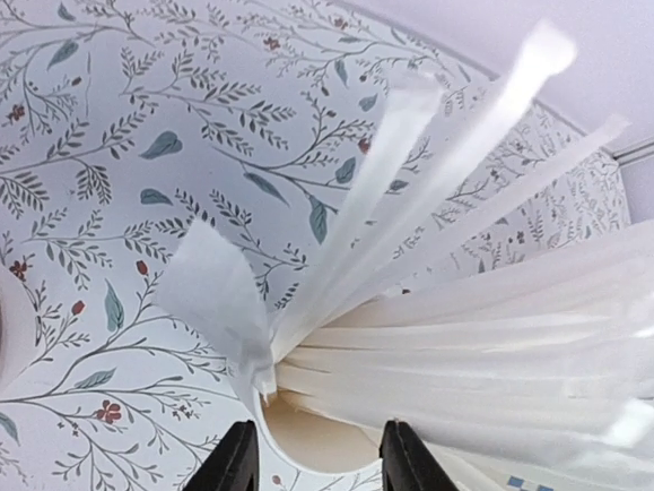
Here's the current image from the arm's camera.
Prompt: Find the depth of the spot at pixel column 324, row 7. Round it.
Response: It's about 14 in away.

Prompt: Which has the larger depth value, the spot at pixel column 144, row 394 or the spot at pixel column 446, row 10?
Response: The spot at pixel column 446, row 10 sits farther back.

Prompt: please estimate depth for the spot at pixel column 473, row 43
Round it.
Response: I'd estimate 18 in.

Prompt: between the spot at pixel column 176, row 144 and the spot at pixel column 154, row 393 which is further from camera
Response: The spot at pixel column 176, row 144 is further.

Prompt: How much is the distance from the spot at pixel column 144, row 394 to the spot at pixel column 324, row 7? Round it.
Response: Straight line: 15 in.

